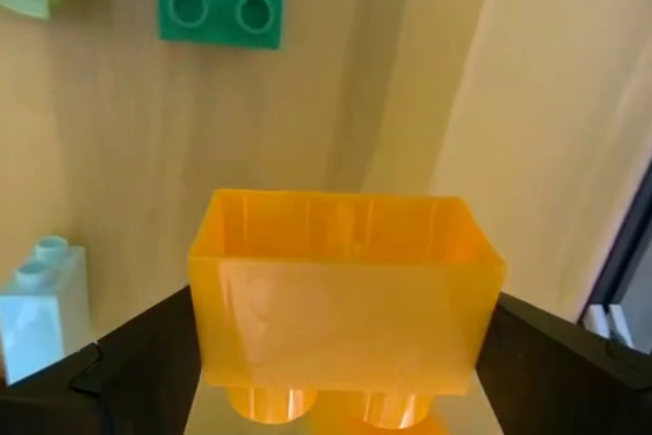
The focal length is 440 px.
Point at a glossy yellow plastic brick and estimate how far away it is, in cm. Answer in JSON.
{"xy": [347, 282], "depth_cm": 8.6}
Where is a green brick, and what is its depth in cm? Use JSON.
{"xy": [226, 14], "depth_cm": 10.6}
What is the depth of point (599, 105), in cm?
16.7
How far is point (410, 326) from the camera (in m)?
0.09
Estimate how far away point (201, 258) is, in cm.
8.6
